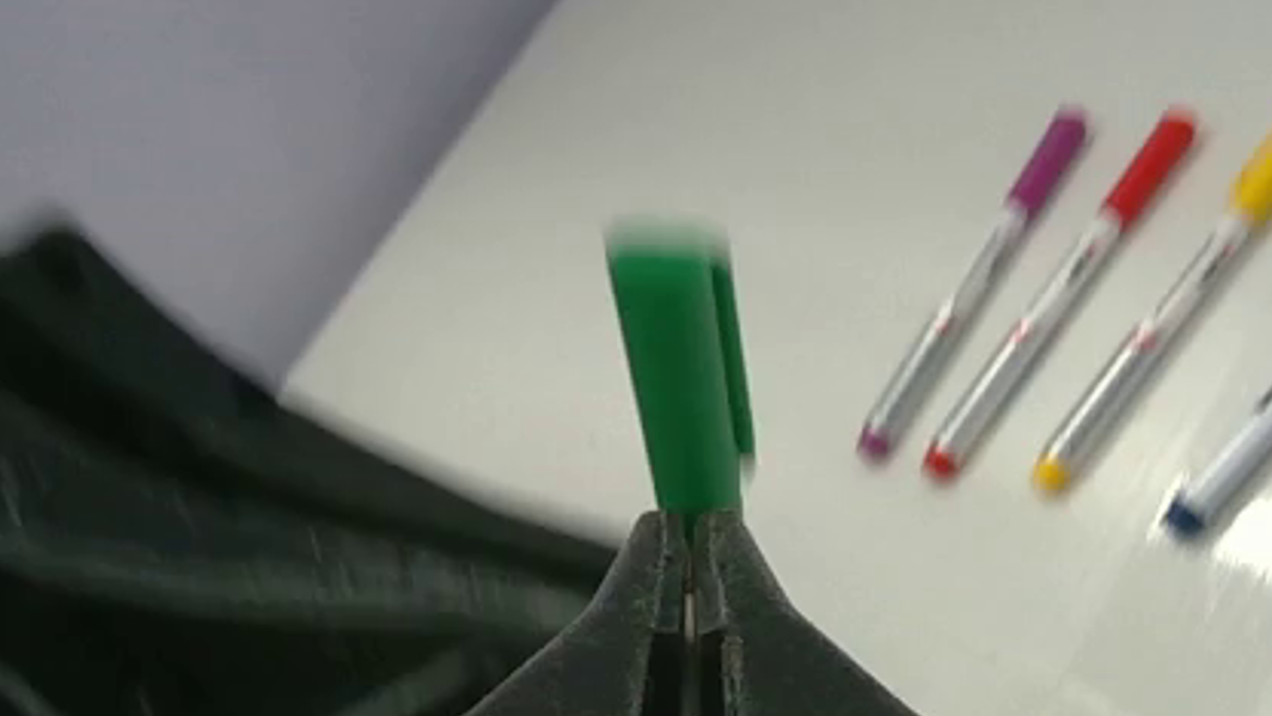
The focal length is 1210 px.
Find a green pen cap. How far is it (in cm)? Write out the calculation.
Location: (686, 377)
Edges: (632, 377), (744, 361)
Apparent span = sqrt((744 - 632)^2 + (377 - 361)^2) = 113 px
Physical span: about 1.4 cm
Distance = focal length * physical span / apparent span = 1210 * 1.4 / 113 = 15.0 cm
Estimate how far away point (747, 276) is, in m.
0.499
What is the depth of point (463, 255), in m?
0.670
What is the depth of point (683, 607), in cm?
11.0
